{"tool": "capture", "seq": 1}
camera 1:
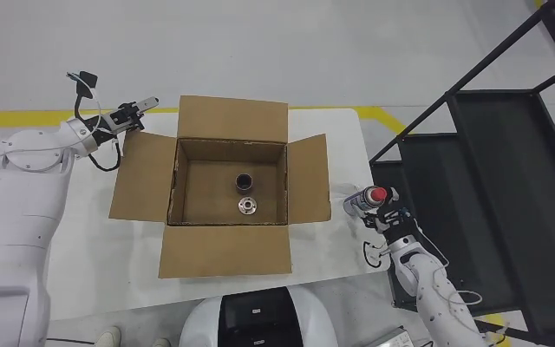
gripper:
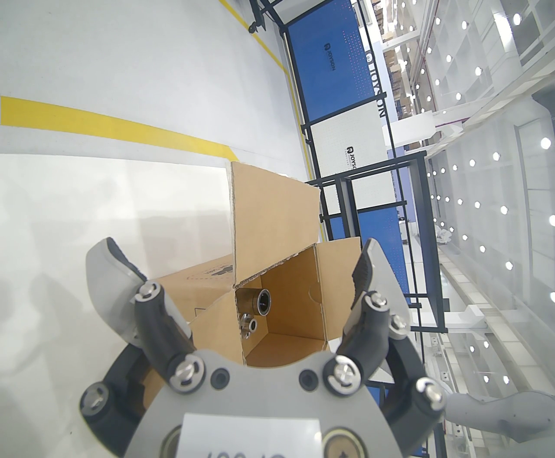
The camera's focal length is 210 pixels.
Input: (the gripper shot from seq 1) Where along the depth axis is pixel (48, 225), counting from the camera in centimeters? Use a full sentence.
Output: Seen from the camera, pixel (48, 225) lies at a depth of 20.5 centimetres.
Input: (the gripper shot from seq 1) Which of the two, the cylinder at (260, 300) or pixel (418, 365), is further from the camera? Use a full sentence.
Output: In terms of distance to the camera, between the cylinder at (260, 300) and pixel (418, 365) the larger belongs to the cylinder at (260, 300).
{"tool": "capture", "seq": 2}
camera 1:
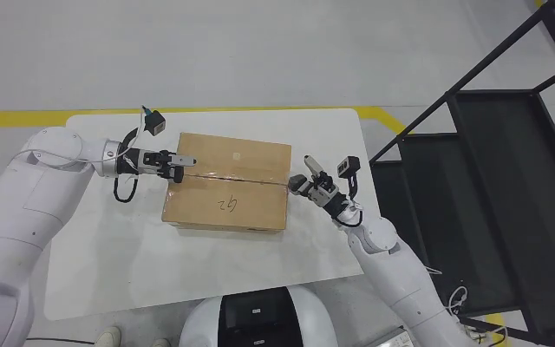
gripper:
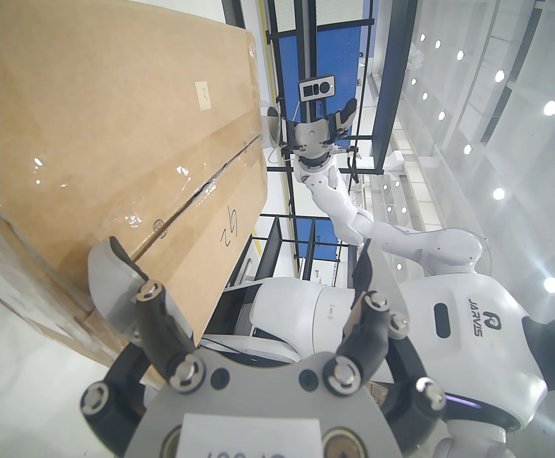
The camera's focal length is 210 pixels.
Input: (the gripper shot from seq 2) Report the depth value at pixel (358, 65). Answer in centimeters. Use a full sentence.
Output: The estimated depth of pixel (358, 65) from the camera is 221.6 centimetres.
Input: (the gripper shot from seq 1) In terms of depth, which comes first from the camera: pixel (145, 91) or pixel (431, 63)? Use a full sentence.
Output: Weighing pixel (145, 91) against pixel (431, 63) for camera distance, the nearer is pixel (145, 91).
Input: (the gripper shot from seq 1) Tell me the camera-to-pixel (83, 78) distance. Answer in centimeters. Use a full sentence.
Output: Pixel (83, 78) sits 78.1 centimetres from the camera.
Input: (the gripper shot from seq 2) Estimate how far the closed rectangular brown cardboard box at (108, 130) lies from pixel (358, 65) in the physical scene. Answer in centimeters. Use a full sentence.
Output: Between pixel (358, 65) and the closed rectangular brown cardboard box at (108, 130), the distance is 300.8 centimetres.
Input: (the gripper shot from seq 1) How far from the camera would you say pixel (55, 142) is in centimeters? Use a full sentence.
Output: The camera is separated from pixel (55, 142) by 68.9 centimetres.
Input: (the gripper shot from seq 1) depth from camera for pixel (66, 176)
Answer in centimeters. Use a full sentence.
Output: The depth of pixel (66, 176) is 22.3 centimetres.
